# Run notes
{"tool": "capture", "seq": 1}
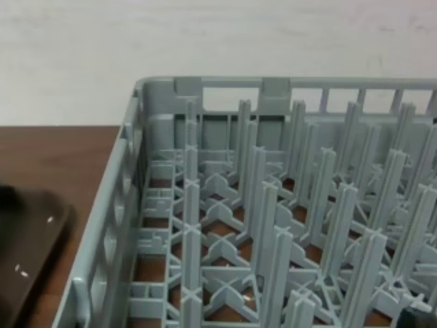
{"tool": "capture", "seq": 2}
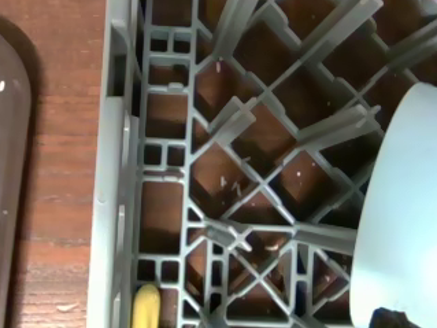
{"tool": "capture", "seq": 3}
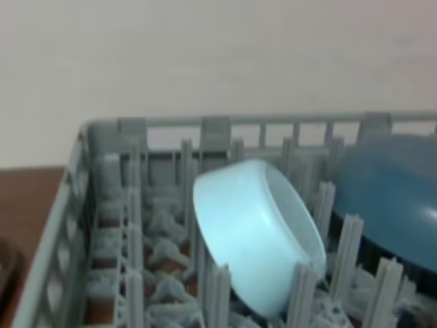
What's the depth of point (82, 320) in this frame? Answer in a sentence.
In camera coordinates, point (82, 320) has a depth of 12.8 in.
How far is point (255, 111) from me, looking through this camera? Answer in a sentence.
The depth of point (255, 111) is 24.8 in.
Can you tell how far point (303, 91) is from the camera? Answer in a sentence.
In camera coordinates, point (303, 91) has a depth of 25.0 in.
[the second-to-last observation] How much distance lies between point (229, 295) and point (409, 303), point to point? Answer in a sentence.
Measured point to point, point (229, 295) and point (409, 303) are 4.2 in apart.
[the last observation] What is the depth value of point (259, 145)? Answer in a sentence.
Along the camera's viewing axis, point (259, 145) is 20.9 in out.
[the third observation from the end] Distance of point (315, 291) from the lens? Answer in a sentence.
Measured from the camera, point (315, 291) is 13.1 in away.
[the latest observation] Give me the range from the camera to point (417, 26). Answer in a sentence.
In camera coordinates, point (417, 26) has a depth of 24.9 in.
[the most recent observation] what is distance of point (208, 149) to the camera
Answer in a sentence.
Point (208, 149) appears at a camera distance of 20.3 in.
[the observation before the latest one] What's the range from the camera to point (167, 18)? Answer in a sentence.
From where the picture was taken, point (167, 18) is about 10.8 in away.
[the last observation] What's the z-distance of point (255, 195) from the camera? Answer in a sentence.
Point (255, 195) has a depth from the camera of 11.8 in.
